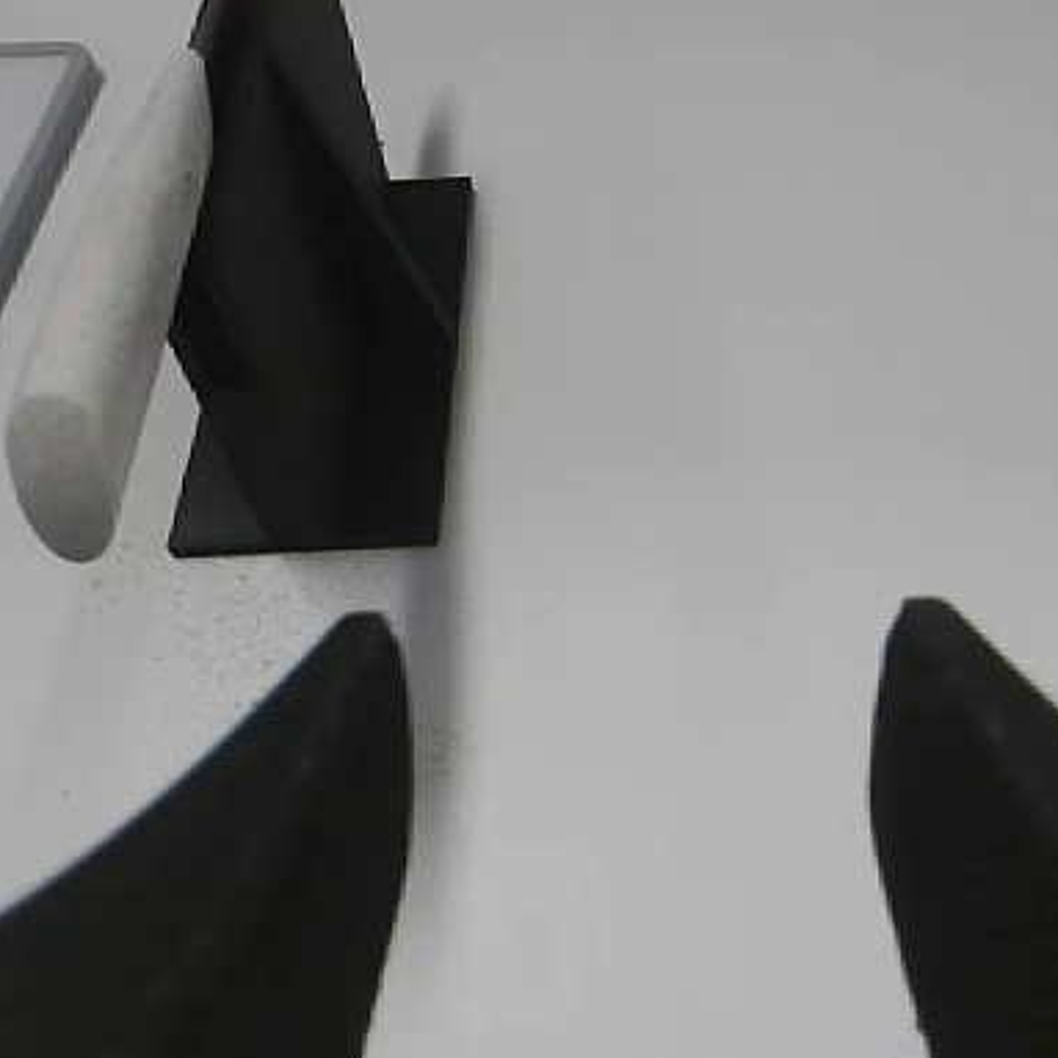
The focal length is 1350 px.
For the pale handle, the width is 2.3 cm.
